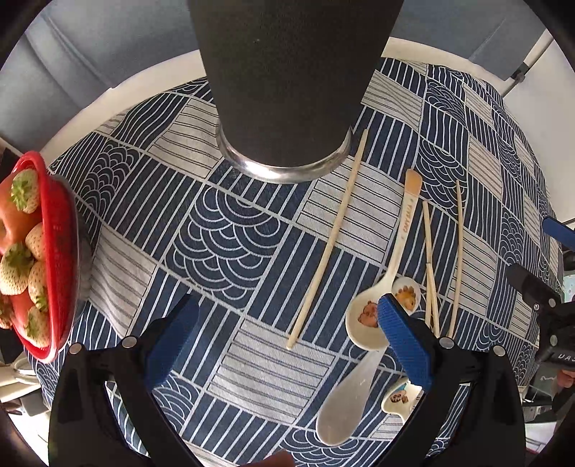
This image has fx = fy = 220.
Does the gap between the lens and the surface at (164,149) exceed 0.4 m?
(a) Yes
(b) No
(b)
